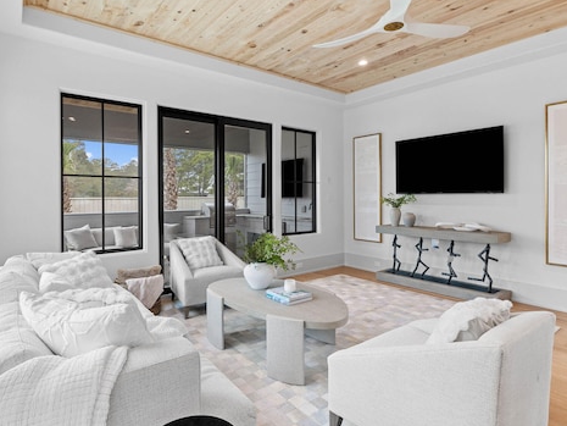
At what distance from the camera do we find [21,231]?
3.21 m

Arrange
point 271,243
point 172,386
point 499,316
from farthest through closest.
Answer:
point 271,243 > point 499,316 > point 172,386

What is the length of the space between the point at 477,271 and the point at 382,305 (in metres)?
1.53

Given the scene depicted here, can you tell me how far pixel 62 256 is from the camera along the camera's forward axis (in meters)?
2.91

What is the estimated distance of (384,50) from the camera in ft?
13.4

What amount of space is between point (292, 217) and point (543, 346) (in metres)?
4.19

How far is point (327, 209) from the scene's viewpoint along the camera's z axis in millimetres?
5957

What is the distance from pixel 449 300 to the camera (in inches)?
168

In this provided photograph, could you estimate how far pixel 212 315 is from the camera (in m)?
2.93

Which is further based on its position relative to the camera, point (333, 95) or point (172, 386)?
point (333, 95)

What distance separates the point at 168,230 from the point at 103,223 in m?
0.76

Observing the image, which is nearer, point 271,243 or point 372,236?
point 271,243

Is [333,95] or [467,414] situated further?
[333,95]

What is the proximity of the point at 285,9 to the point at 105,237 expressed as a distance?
9.69 ft

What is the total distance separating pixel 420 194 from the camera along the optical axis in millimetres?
5231

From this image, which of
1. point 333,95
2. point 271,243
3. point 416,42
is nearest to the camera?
point 271,243

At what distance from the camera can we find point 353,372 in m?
1.72

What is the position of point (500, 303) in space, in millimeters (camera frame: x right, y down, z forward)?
(1019, 422, 1744)

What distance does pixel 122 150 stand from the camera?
3.90 metres

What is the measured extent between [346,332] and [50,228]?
2.98 meters

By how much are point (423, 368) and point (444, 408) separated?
0.15m

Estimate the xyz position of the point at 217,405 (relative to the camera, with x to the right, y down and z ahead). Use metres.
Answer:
(-0.26, 0.75, 1.41)

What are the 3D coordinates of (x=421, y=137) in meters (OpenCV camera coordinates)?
(1.95, -1.09, 5.13)
